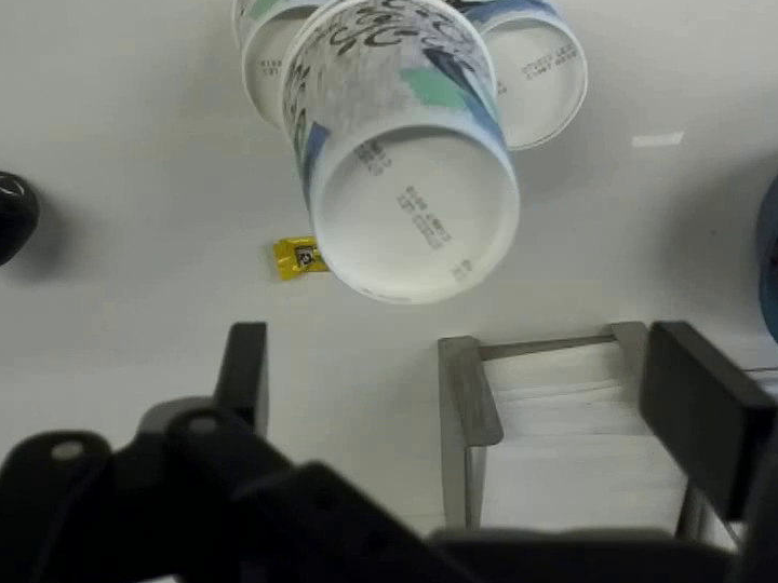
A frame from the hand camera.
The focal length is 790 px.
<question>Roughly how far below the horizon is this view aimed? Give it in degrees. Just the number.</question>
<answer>59</answer>
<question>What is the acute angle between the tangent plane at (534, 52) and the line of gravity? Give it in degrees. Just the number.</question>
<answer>86</answer>
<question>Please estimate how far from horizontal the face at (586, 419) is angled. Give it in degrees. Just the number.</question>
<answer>75</answer>
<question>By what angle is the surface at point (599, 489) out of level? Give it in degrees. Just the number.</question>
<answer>0</answer>
